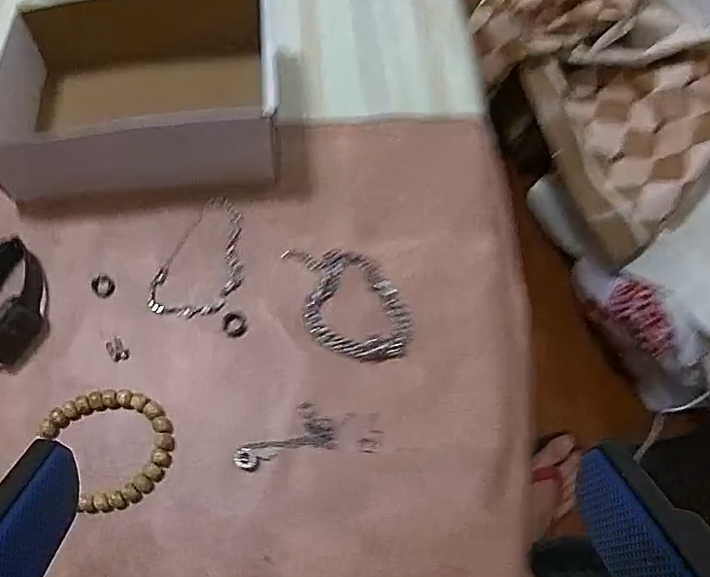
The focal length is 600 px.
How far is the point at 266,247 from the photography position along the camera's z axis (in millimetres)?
350

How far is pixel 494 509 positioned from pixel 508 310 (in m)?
0.120

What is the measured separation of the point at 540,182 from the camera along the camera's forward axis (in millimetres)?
835

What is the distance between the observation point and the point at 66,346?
1.047 ft

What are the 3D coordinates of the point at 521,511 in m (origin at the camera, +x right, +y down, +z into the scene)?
(0.095, 0.126, 0.314)

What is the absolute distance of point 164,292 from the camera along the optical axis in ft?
1.100

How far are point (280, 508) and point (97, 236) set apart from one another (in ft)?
0.642

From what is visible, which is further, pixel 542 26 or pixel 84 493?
pixel 542 26

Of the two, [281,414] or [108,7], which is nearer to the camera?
[281,414]

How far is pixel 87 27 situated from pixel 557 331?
0.692 meters

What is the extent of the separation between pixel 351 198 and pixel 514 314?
124mm

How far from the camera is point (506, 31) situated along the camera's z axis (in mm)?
693

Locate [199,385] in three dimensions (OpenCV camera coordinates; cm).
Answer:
(-8.5, 5.3, 31.8)

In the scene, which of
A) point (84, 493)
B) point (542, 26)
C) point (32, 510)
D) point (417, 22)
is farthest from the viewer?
point (542, 26)

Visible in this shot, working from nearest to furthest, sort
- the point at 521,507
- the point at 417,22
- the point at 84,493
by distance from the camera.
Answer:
the point at 84,493 < the point at 521,507 < the point at 417,22

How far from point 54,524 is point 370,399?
0.238 meters

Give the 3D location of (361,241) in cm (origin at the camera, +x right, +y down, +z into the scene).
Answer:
(0.4, -2.8, 35.6)

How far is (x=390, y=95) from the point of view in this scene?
397 mm

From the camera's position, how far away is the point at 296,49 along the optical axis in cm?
40.9

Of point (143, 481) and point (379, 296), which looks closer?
point (143, 481)

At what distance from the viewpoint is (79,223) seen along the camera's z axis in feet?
1.141

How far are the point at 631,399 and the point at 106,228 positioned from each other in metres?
0.721

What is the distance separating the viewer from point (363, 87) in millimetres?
398
